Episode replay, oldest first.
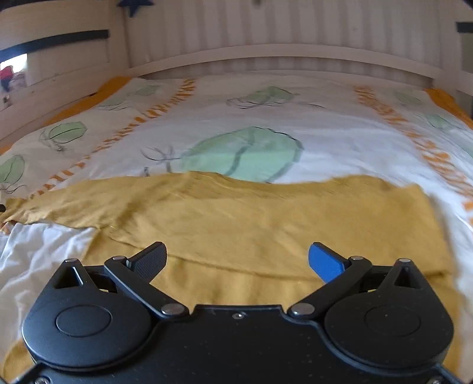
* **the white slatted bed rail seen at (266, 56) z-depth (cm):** 89.6
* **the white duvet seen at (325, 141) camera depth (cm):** 37.8
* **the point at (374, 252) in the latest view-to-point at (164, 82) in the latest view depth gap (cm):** 80.4
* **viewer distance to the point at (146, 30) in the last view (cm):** 90.2
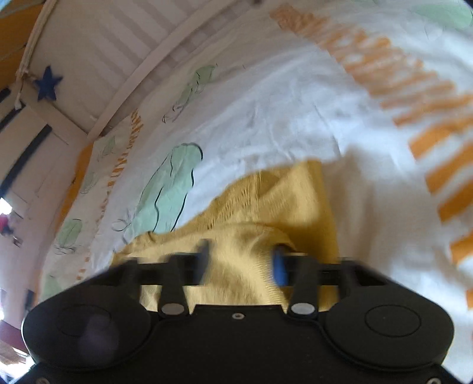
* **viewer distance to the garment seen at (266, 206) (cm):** 18.1
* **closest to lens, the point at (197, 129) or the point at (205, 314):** point at (205, 314)
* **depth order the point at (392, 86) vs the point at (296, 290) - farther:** point at (392, 86)
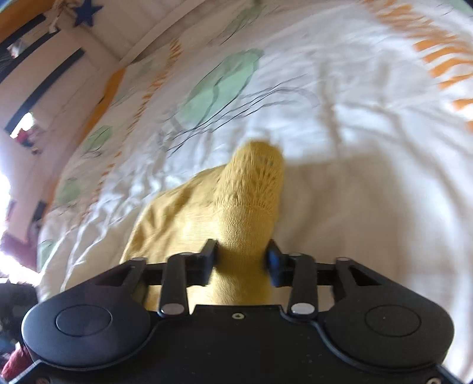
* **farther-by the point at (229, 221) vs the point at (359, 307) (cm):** 7.9
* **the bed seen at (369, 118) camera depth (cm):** 17.9
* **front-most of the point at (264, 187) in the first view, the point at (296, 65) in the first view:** point at (264, 187) in the first view
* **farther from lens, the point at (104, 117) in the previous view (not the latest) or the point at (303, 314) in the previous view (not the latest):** point at (104, 117) in the previous view (not the latest)
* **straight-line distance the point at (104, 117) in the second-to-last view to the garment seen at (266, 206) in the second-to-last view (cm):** 122.5
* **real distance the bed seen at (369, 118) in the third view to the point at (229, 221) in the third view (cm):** 16.8
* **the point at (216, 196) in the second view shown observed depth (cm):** 25.6
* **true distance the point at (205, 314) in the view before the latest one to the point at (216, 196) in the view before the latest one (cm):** 20.4
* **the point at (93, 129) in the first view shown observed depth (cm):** 58.7
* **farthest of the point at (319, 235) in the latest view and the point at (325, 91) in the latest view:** point at (325, 91) in the latest view
